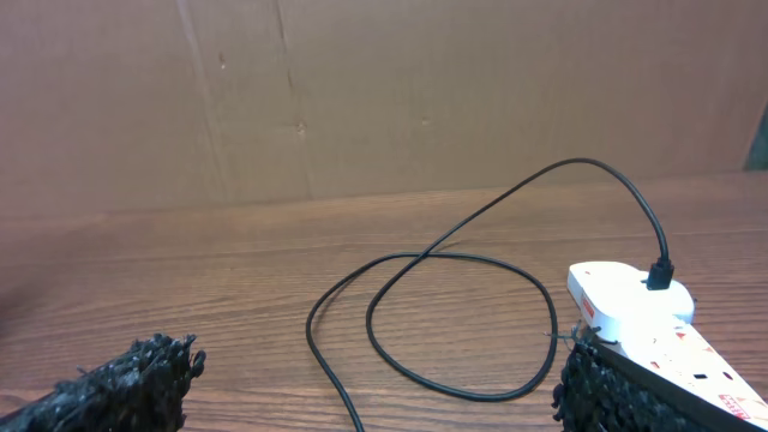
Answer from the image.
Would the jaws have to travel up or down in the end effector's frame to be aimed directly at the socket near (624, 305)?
down
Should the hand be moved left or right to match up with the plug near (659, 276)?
right
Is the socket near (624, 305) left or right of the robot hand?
right
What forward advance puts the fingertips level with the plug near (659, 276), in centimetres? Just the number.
16.6
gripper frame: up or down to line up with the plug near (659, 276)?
down
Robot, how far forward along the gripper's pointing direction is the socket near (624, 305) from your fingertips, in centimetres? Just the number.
16.0
